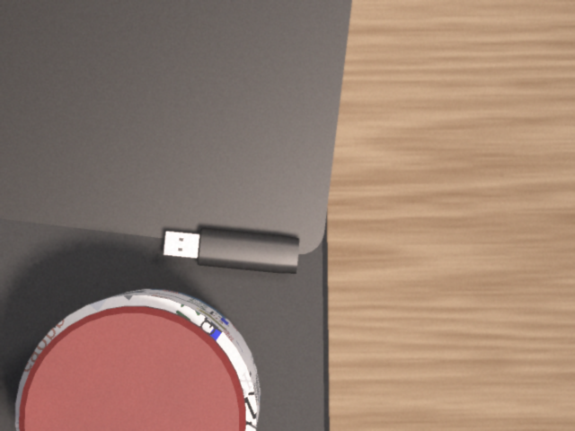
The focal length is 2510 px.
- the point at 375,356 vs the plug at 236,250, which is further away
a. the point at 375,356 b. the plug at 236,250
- a
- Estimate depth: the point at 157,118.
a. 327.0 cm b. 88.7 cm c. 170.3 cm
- b
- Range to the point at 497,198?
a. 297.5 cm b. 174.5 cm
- b
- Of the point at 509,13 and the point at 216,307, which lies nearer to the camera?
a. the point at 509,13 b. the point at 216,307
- b
